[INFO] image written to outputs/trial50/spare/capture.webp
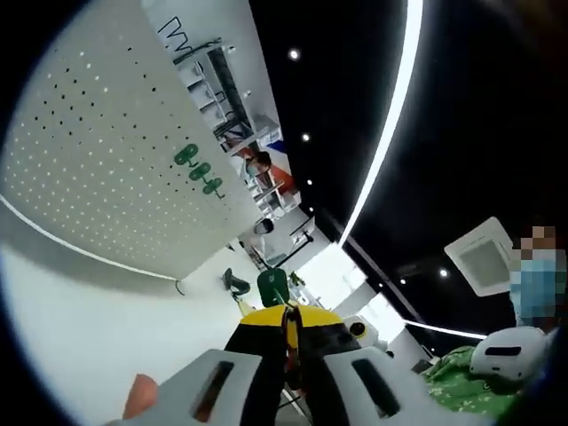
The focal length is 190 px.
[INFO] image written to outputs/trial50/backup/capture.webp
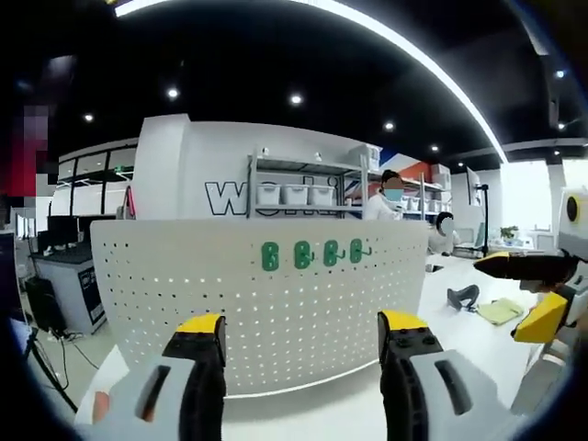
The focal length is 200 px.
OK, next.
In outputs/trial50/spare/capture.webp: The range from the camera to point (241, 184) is 41.8 cm.
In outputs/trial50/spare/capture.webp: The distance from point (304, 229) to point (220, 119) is 172.6 cm.
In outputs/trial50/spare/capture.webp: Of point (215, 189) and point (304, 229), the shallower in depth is point (215, 189).
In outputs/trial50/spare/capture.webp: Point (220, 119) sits 197.9 cm from the camera.
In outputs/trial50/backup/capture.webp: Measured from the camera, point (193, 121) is 228.6 cm away.
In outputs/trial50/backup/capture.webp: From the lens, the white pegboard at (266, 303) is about 28.9 cm away.
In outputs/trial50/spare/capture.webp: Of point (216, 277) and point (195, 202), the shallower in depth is point (195, 202).
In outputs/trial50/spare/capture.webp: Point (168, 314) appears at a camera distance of 37.0 cm.
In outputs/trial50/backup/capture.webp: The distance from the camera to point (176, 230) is 23.9 cm.
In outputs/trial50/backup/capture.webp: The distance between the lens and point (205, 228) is 25.3 cm.
